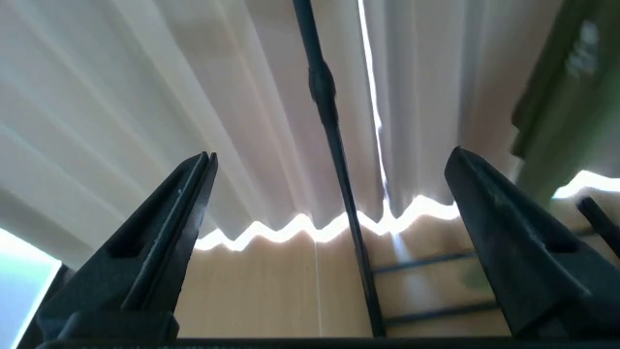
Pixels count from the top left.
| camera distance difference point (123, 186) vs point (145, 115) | 6.9 inches |
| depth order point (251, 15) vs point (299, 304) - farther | Point (299, 304) |
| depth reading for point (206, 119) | 32.5 inches |
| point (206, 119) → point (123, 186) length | 15.3 inches |
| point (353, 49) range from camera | 26.7 inches |
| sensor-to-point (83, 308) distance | 3.4 inches |
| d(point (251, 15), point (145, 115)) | 15.4 inches |
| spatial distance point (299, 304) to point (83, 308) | 40.5 inches |
